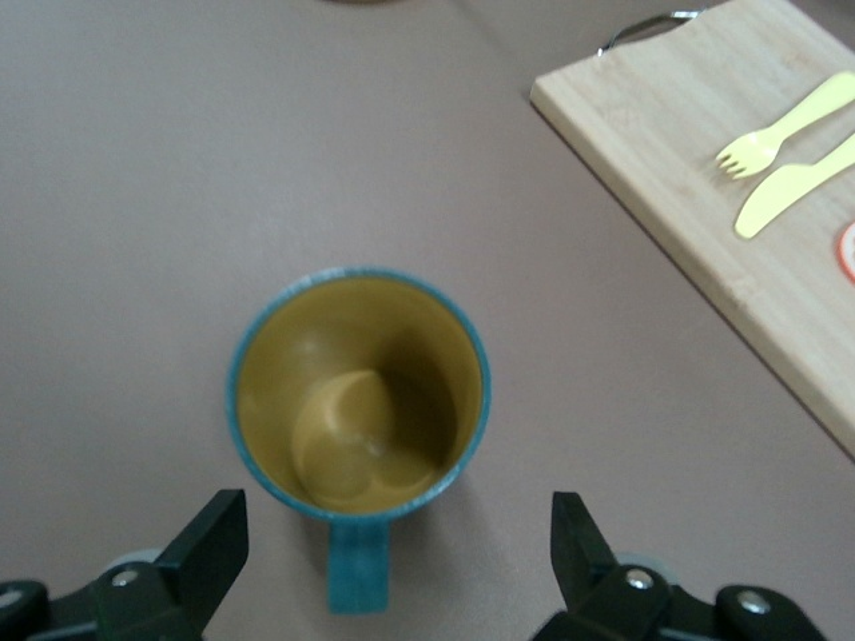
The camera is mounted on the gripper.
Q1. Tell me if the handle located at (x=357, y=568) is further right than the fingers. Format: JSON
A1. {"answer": false}

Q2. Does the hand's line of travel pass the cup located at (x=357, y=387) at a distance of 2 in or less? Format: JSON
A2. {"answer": true}

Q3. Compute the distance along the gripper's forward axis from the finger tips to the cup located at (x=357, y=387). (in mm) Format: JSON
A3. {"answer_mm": 98}

